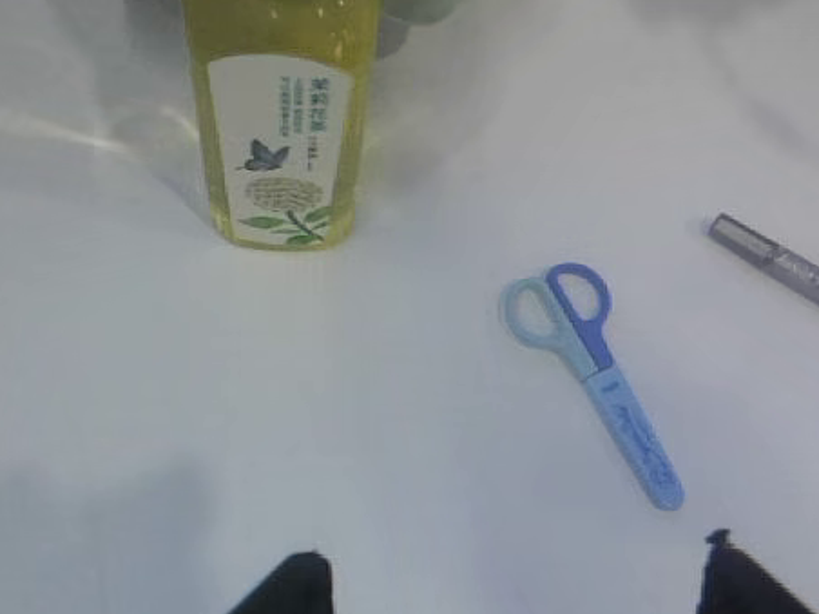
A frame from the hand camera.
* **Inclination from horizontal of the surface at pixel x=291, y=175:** 89°
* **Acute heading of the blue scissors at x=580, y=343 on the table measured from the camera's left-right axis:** 68°
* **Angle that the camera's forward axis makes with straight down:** 25°
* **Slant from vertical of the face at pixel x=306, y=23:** 28°
